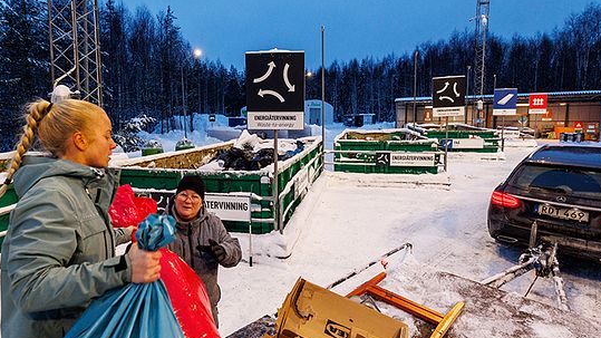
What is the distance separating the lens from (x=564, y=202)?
487 centimetres

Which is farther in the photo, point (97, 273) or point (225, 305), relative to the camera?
point (225, 305)

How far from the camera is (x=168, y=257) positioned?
161cm

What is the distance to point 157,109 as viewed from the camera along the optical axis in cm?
4936

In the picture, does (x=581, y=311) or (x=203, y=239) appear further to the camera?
(x=581, y=311)

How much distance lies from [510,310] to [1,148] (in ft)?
125

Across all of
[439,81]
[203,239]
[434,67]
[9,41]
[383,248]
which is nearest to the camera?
[203,239]

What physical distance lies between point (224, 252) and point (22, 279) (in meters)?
1.41

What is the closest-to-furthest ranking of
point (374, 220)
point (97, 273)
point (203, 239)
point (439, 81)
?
1. point (97, 273)
2. point (203, 239)
3. point (374, 220)
4. point (439, 81)

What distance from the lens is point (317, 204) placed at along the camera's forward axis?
9.12 m

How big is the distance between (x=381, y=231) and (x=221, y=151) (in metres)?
6.41

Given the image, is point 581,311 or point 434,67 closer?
point 581,311

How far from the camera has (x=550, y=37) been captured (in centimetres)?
6456

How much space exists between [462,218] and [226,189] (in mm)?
5039

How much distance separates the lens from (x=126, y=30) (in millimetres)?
50406

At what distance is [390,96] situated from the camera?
7196 cm

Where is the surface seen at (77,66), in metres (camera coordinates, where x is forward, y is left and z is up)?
(13.85, 8.01, 3.67)

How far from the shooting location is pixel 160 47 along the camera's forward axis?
51239 millimetres

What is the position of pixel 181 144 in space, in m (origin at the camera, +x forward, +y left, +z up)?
(19.57, 6.02, 1.22)

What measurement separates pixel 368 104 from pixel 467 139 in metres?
57.0

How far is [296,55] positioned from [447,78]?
9.16 meters

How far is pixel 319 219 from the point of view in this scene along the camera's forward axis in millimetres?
7979

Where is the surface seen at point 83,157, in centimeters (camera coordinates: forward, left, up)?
(143, 81, 4)
